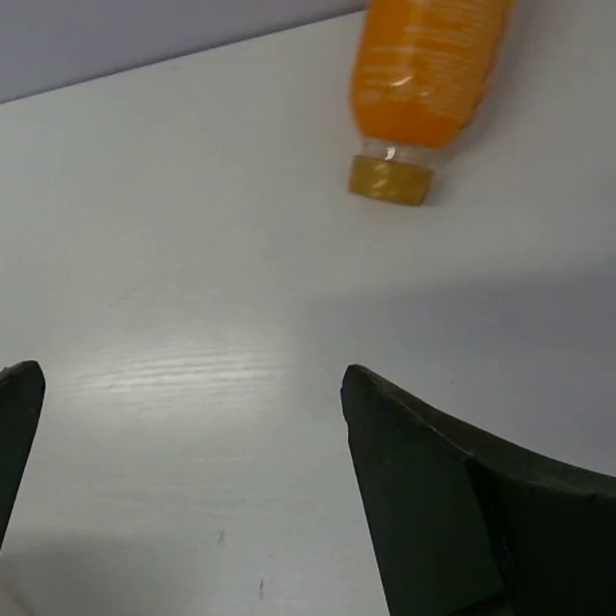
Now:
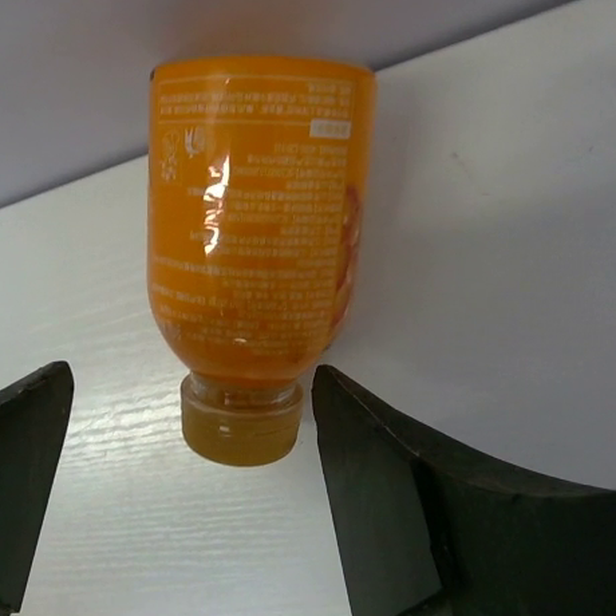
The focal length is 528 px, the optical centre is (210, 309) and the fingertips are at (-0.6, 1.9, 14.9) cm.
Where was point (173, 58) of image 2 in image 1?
out of view
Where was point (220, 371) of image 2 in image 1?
[394, 129]
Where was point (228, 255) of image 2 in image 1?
[425, 40]
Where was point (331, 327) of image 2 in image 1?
[474, 106]
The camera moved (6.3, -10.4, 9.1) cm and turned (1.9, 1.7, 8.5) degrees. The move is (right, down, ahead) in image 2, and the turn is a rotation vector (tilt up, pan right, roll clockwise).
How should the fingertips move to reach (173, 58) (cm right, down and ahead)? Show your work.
Same point in image 1: out of view, so can't triangulate
Estimated depth ≈ 14.4 cm
Right of the camera = (x − centre x) × depth / focal length = (173 − 210) × 14.4 / 528 = -1.0 cm
Down from the camera = (y − centre y) × depth / focal length = (58 − 309) × 14.4 / 528 = -6.8 cm
Offset = (right, down, depth) − fingertips = (-1.0, -6.8, 14.4) − (-0.6, 1.9, 14.9) = (-0.4, -8.7, -0.5) cm
Between the fingers? no
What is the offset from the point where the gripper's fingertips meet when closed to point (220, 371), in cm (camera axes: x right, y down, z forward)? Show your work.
Same point in image 1: (394, 129)
Lens distortion: small
Without the rotation = (394, 129) rotated by (-1.9, -1.7, -8.5) degrees = (348, 126)
Shift in y = 126 − 371 = -245 px
Pixels from centre = 126 − 309 = -183 px
Depth = (focal length × move down − pixels from centre × move ahead) / shift = (528 × (-10.4) − (-183) × 9.1) / (-245) = (-5491.2 − (-1665.3)) / (-245) = -3825.9 / (-245) = 15.6 cm
Right of the camera = (x − centre x) × depth / focal length = (220 − 210) × 15.6 / 528 = 0.3 cm
Down from the camera = (y − centre y) × depth / focal length = (371 − 309) × 15.6 / 528 = 1.8 cm
Offset = (right, down, depth) − fingertips = (0.3, 1.8, 15.6) − (-0.6, 1.9, 14.9) = (0.9, -0.1, 0.7) cm
Between the fingers? maybe
